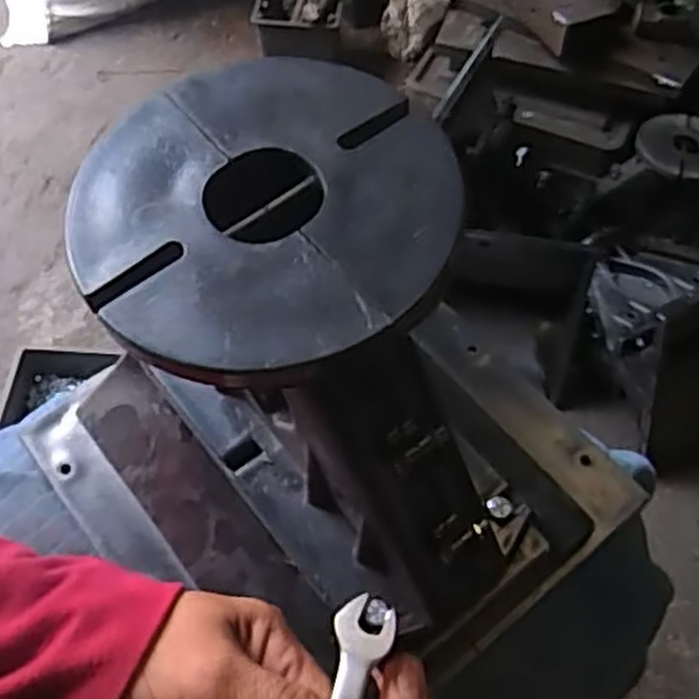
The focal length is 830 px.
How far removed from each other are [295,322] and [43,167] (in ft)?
3.70

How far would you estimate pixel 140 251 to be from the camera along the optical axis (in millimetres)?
240

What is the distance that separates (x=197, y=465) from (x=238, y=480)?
0.231 ft

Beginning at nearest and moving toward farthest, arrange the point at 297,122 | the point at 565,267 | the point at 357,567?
the point at 297,122 → the point at 357,567 → the point at 565,267

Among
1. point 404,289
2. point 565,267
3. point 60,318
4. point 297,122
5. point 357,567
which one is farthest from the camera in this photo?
point 60,318

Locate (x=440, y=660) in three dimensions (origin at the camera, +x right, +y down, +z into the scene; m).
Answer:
(0.041, 0.139, 0.368)

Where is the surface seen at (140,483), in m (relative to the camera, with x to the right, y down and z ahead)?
(-0.109, 0.070, 0.432)

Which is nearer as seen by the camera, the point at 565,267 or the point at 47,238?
the point at 565,267

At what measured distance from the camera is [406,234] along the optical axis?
0.24 m

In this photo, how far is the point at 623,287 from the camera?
1035 mm

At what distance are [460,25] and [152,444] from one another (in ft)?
3.25

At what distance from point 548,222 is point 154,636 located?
86.5 centimetres

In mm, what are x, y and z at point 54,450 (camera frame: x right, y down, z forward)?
(-158, 54, 446)

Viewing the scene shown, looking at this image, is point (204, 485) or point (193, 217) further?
point (204, 485)

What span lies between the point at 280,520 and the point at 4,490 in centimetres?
17.8

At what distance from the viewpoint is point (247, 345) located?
22.2 centimetres

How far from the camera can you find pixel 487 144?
1.00 m

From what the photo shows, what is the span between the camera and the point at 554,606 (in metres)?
0.39

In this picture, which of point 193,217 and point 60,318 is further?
point 60,318

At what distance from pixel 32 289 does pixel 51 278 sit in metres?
0.03

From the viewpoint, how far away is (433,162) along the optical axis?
251mm

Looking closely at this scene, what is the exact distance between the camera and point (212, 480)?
41.6 centimetres

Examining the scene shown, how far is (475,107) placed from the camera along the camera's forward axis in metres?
0.99
